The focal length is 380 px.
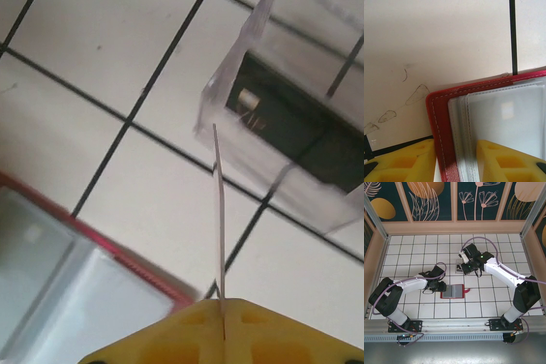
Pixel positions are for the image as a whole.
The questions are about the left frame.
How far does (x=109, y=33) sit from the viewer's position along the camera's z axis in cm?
24.9

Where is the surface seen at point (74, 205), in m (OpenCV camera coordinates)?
(-0.068, 0.015, 0.251)

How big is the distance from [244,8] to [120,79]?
90 millimetres

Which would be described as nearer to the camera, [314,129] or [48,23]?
[314,129]

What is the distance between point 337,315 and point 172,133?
0.149 metres

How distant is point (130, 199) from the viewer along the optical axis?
24.5 cm

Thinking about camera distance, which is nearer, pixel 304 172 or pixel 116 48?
pixel 304 172

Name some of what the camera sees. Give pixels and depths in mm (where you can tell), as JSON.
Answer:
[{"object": "dark card", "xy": [308, 137], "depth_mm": 192}, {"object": "clear plastic box", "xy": [235, 70]}, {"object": "thin pale credit card", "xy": [219, 215]}, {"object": "holder", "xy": [51, 283], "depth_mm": 246}]

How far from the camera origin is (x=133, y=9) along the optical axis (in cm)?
24.7

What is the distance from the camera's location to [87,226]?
0.818 ft

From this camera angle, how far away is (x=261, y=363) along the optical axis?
2.72 inches

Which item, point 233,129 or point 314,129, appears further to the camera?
point 233,129

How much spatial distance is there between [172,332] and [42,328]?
20.5 cm

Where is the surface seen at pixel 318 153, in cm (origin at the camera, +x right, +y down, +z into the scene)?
(7.2, -1.5, 19.6)

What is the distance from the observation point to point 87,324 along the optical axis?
0.243 meters

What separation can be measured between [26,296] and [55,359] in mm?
44

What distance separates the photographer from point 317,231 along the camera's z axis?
0.224 meters

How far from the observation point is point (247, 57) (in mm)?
183
